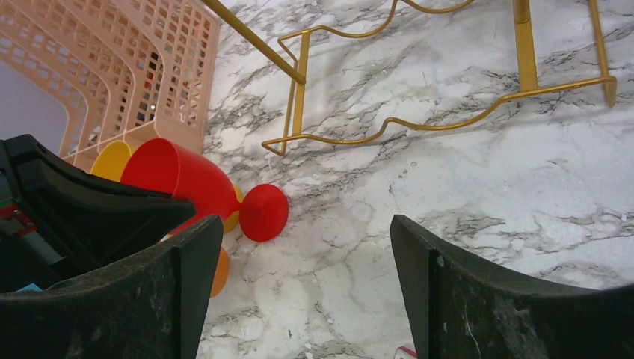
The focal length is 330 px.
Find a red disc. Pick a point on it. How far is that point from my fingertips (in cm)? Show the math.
Where the fingertips would meet: at (307, 223), depth ≈ 14.9 cm
Red disc: at (265, 203), depth ≈ 42.4 cm
Ahead = object depth − fingertip depth = 42.4 − 14.9 = 27.5 cm
Right of the fingertips ≈ -6.5 cm
Down from the fingertips ≈ 1.0 cm
Straight-line distance = √(ahead² + right² + down²) = √(27.5² + (-6.5)² + 1.0²) = 28.3 cm
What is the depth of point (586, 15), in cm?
29.3
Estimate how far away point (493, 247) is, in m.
0.281
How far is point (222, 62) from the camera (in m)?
0.581
